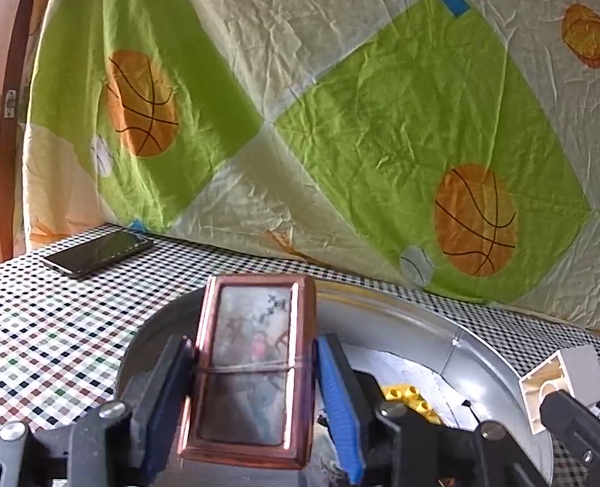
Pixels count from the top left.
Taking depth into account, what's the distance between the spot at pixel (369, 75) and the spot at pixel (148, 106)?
31.5 centimeters

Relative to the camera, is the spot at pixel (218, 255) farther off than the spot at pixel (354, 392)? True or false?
true

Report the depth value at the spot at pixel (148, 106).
44.3 centimeters

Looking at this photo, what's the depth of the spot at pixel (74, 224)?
52.7 centimeters

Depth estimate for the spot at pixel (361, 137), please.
44.0 centimeters

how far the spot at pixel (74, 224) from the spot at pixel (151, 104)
26.8 centimeters

